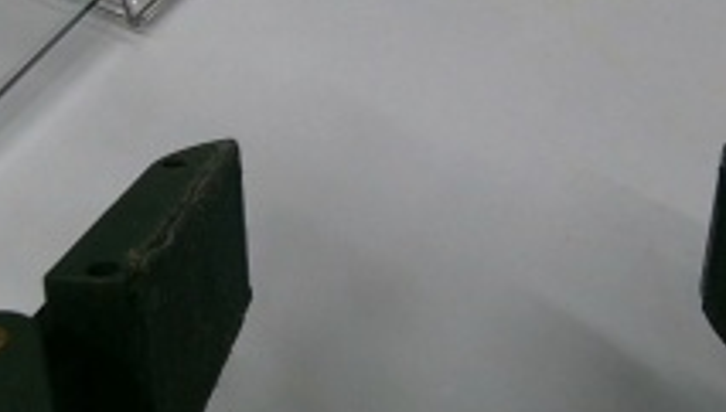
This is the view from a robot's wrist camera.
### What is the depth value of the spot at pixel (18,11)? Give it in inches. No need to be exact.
7 in

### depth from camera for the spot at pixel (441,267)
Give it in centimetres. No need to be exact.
13 cm

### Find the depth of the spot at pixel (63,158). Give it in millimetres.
145 mm

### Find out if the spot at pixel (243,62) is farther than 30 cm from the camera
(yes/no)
no

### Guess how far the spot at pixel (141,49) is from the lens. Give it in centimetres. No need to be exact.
16 cm

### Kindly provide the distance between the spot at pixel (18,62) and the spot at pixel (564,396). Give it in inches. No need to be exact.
5 in

